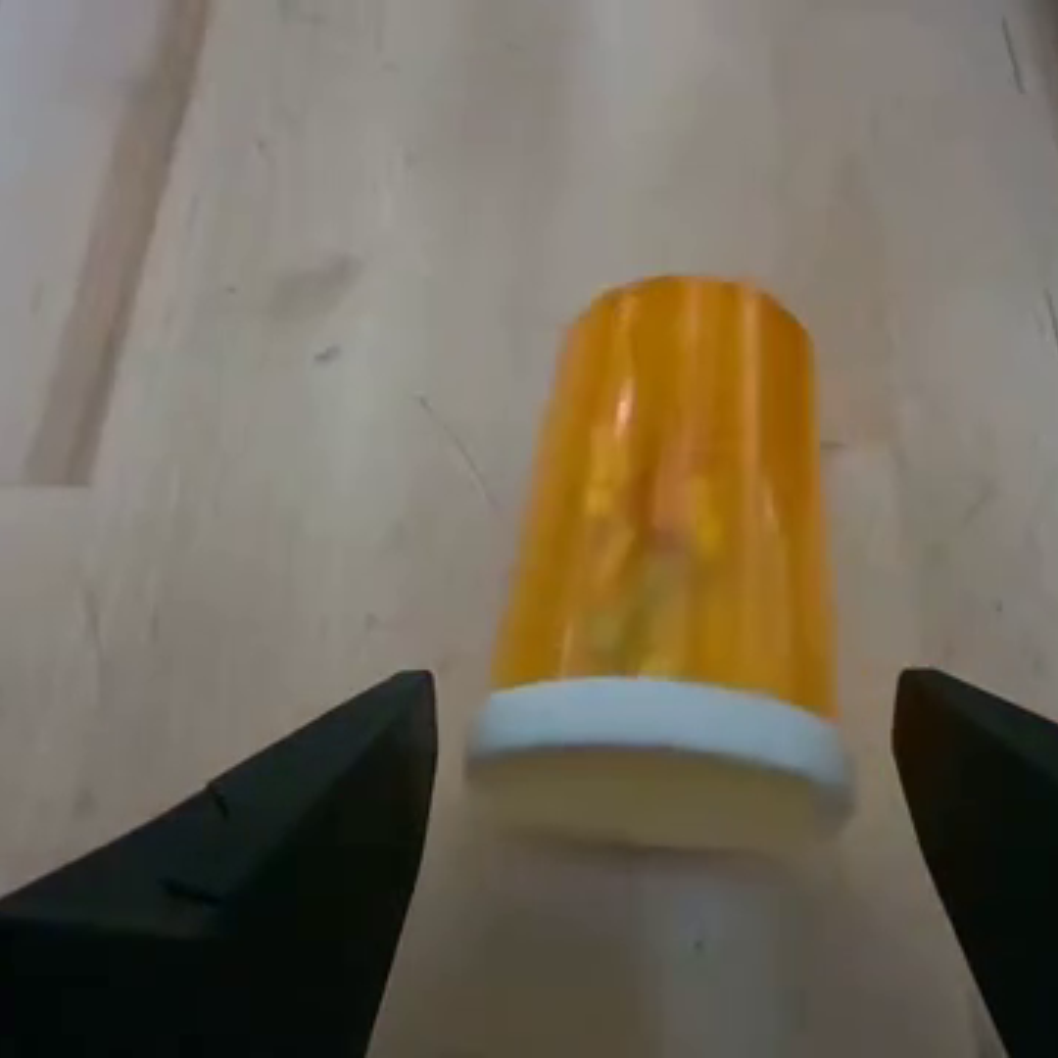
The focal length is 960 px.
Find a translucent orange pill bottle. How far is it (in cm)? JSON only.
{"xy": [653, 733], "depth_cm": 9.3}
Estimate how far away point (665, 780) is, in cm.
10.0
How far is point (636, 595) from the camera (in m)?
0.104
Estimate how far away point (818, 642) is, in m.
0.112
